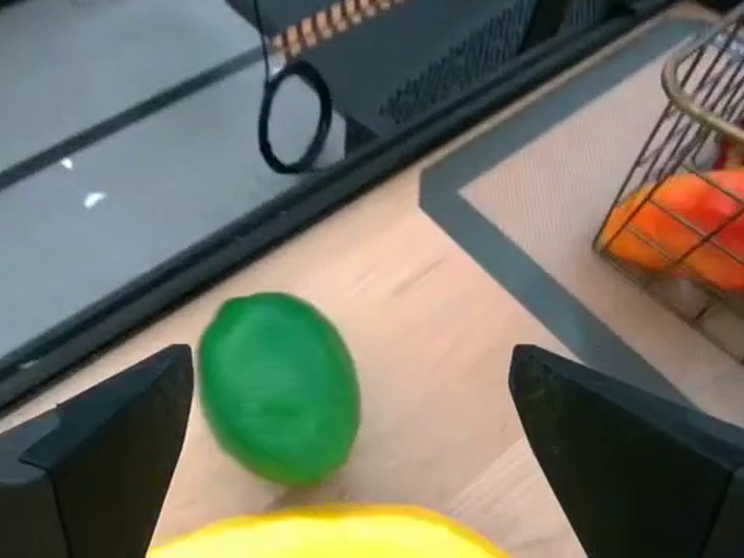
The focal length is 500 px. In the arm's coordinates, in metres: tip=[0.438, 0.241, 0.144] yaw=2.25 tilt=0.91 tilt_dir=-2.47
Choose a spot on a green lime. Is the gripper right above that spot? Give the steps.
Green lime: pixel (281, 388)
Where the gripper would land: (328, 474)
Offset right in the picture ≈ -0.018 m
Offset up in the picture ≈ 0.027 m
Picture right, in the arm's axes = (cos(yaw), sin(yaw)) = (cos(2.25), sin(2.25)) = (-0.628, 0.778)
Picture up, in the arm's axes = (-sin(yaw), cos(yaw)) = (-0.778, -0.628)
Move = offset right × picture right + offset up × picture up = -0.018 × (-0.628, 0.778) + 0.027 × (-0.778, -0.628) = (-0.010, -0.031) m
Goal = tip + move = (0.438, 0.241) + (-0.010, -0.031) = (0.428, 0.210) m
Length of the move = √((-0.010)² + (-0.031)²) = 0.033 m
Lined up (within 0.02 m)? 0.033 ≥ 0.02, so no
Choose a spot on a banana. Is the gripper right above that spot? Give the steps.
Banana: pixel (330, 535)
Where the gripper would land: (328, 474)
Offset right in the picture ≈ 0.001 m
Offset up in the picture ≈ -0.021 m
Picture right, in the arm's axes = (cos(yaw), sin(yaw)) = (cos(2.25), sin(2.25)) = (-0.628, 0.778)
Picture up, in the arm's axes = (-sin(yaw), cos(yaw)) = (-0.778, -0.628)
Move = offset right × picture right + offset up × picture up = 0.001 × (-0.628, 0.778) + (-0.021) × (-0.778, -0.628) = (0.016, 0.014) m
Goal = tip + move = (0.438, 0.241) + (0.016, 0.014) = (0.454, 0.255) m
Length of the move = √(0.016² + 0.014²) = 0.021 m
Lined up (within 0.02 m)? 0.021 ≥ 0.02, so no
